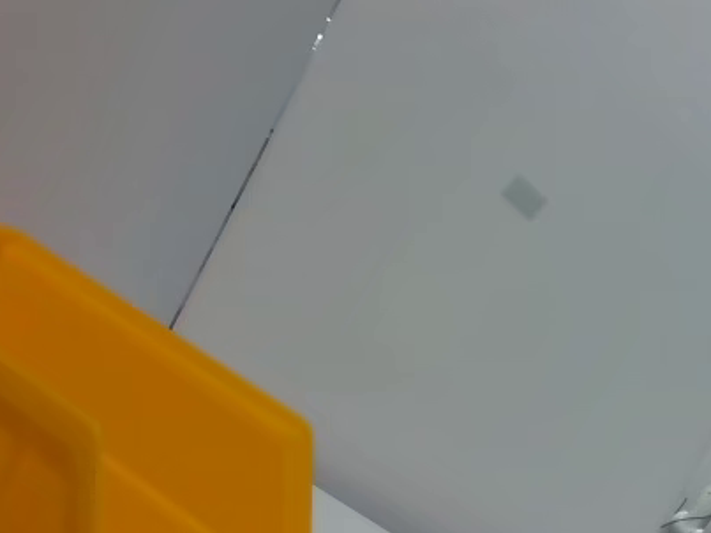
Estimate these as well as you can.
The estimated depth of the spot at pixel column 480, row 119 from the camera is 0.812 m.
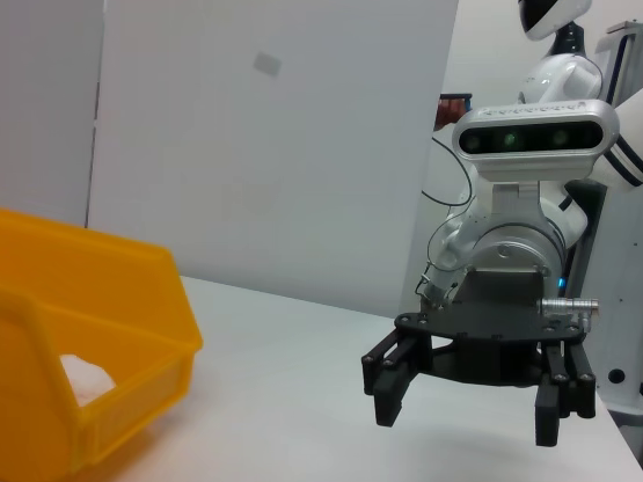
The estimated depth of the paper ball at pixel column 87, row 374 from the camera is 0.429 m.
